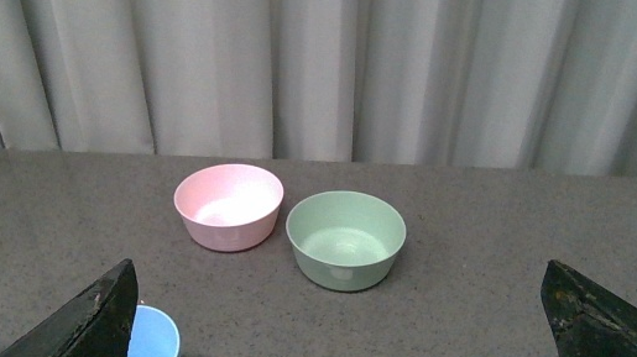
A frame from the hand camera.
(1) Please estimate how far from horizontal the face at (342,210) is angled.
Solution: 68 degrees.
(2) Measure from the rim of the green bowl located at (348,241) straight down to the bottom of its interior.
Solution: 1.7 inches.
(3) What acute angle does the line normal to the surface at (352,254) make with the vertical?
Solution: 8 degrees.
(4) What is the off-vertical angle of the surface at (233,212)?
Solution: 74 degrees.
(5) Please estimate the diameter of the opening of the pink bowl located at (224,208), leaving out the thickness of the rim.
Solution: 4.5 inches.
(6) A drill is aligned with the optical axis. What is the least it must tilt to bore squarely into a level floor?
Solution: 58 degrees.
